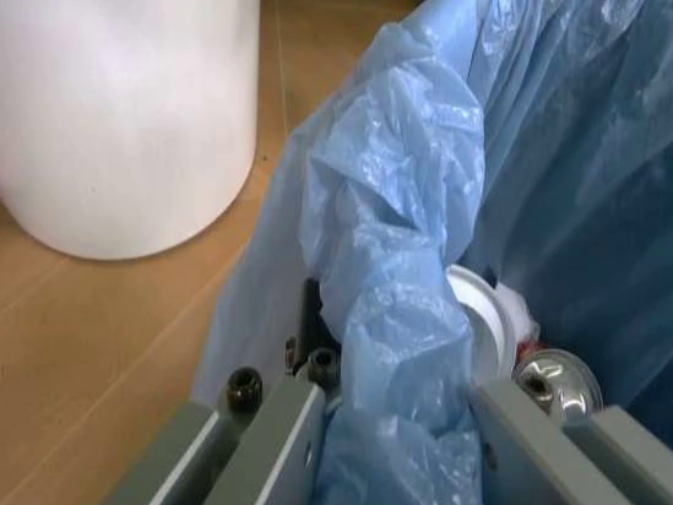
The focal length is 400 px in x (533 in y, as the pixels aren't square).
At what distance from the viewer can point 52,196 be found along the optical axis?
16.17 inches

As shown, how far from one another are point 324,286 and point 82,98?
334 mm

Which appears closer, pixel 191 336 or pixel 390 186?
pixel 390 186

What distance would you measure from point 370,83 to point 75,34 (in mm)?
299

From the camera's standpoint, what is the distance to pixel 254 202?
55.8cm

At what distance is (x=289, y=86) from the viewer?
68.8cm

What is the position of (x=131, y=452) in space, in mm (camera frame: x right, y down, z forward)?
(-206, 151, 392)

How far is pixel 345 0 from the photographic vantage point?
84.0 centimetres

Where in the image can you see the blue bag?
[406, 341]

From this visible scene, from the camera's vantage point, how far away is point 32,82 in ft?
1.065

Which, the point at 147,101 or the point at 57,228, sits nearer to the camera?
the point at 147,101

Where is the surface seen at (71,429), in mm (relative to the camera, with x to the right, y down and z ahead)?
(-267, 134, 392)

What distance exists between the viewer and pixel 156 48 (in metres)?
0.341

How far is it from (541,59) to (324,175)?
0.123 metres

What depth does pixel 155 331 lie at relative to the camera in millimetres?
452

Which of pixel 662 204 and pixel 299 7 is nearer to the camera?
pixel 662 204

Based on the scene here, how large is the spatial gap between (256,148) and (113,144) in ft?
0.817

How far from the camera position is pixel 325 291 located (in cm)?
10.6
